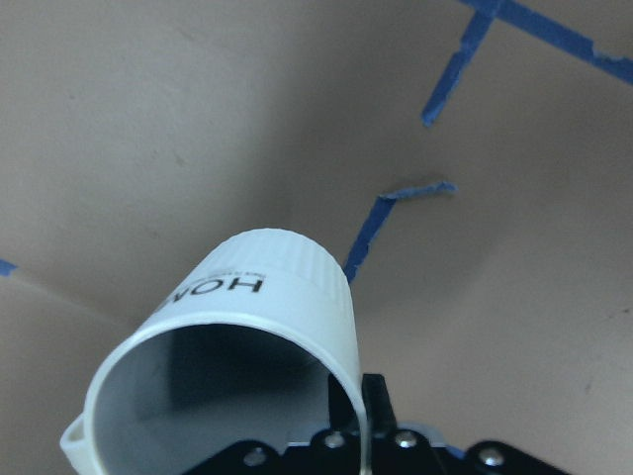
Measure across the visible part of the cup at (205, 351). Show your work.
Physical size ≈ 7.3 cm
Endpoints: (111, 354), (356, 348)
Size in the image = √((356 − 111)² + (354 − 348)²) = 245 px
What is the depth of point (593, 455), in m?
0.286
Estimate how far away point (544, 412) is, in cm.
27.9
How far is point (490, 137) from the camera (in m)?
0.235
